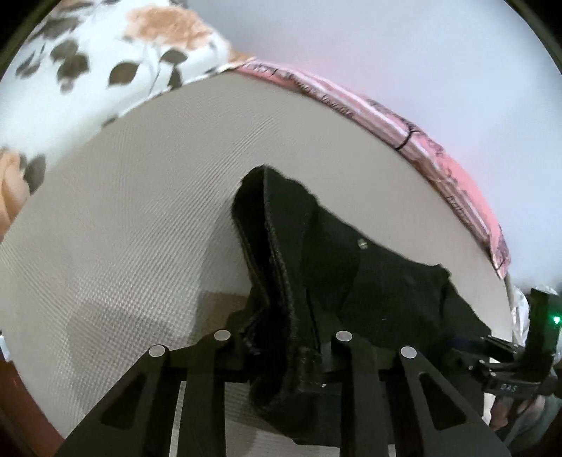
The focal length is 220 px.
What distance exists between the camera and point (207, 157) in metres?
0.21

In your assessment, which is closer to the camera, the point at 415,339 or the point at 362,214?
the point at 415,339

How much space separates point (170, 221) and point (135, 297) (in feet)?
0.22

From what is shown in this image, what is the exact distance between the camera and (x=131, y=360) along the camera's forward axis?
10.1 cm

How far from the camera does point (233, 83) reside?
31.2 centimetres

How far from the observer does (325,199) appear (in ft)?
0.79

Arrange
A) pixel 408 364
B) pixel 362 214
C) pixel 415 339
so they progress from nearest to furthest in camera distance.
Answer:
pixel 408 364, pixel 415 339, pixel 362 214

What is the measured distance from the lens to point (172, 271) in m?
0.14

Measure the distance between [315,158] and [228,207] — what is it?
0.489ft

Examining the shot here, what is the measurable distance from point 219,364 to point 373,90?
0.67 meters

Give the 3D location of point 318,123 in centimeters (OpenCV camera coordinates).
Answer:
(6.4, -19.3, 33.0)

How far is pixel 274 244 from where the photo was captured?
0.11 m

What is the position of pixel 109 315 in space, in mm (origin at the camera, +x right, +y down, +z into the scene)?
(-119, 54, 108)

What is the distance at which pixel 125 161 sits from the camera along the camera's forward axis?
0.17m

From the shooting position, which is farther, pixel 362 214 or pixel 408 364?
pixel 362 214

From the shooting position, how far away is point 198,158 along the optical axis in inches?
7.94

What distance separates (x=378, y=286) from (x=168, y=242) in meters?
0.17
